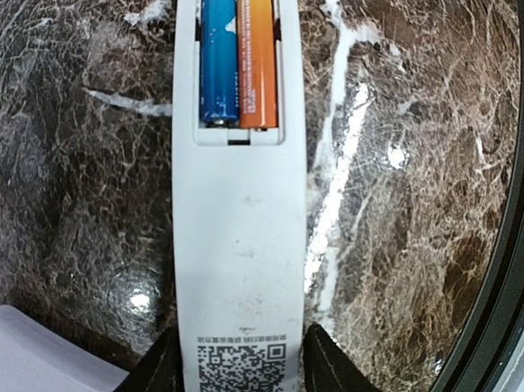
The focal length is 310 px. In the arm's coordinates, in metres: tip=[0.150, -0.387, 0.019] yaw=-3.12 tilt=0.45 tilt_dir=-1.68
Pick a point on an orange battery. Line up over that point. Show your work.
Orange battery: at (258, 106)
Going straight down, the gripper lands at: (243, 340)
Gap right in the picture ~ 0.004 m
Gap up in the picture ~ 0.072 m
Picture right, in the arm's axes = (cos(yaw), sin(yaw)) = (cos(-3.12), sin(-3.12)) = (-1.000, -0.022)
Picture up, in the arm's axes = (-sin(yaw), cos(yaw)) = (0.022, -1.000)
Move = gap right * picture right + gap up * picture up = 0.004 * (-1.000, -0.022) + 0.072 * (0.022, -1.000) = (-0.002, -0.072) m
Goal = tip + move = (0.150, -0.387) + (-0.002, -0.072) = (0.148, -0.459) m
Distance to move = sqrt((-0.002)**2 + (-0.072)**2) = 0.072 m
Lined up before the move (within 0.02 m)? 0.072 >= 0.02, so no
